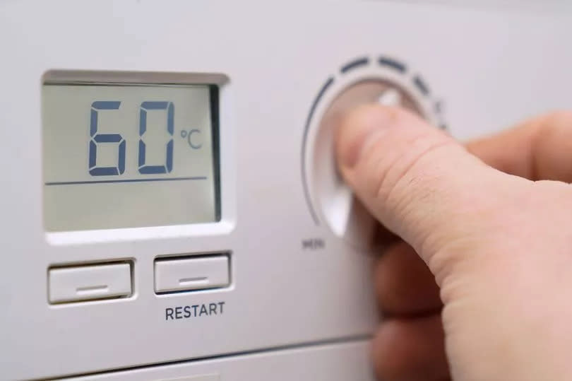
need width of the display screen bezel
4.9 centimetres

Depth of the display screen bezel from the viewer?
24.1 centimetres

